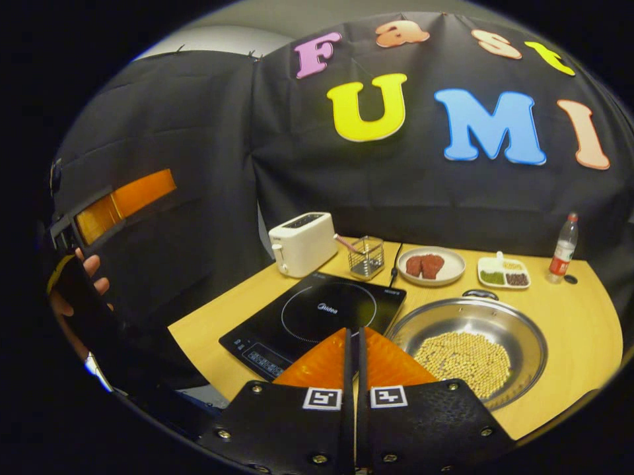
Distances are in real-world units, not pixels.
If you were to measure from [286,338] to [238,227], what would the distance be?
0.894m

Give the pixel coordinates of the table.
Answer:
(587, 329)

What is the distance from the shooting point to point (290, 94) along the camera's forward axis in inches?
29.73

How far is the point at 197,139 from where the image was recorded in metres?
0.957

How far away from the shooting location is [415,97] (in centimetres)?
52.8

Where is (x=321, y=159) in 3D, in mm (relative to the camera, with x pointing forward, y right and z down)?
(832, 9, -368)

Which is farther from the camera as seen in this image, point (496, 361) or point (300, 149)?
point (300, 149)

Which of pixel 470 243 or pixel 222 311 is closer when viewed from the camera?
pixel 222 311

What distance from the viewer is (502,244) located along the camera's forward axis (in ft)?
1.716

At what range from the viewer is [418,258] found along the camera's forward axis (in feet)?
1.987

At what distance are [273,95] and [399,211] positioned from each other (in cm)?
86.1

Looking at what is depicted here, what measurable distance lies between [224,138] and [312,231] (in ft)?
2.691

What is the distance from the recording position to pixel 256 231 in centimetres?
110.1

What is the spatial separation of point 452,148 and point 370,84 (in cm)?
42.0

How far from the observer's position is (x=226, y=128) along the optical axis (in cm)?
92.5

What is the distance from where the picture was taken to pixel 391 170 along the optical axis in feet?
2.316

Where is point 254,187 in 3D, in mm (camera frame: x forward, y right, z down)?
(1000, -315, -278)
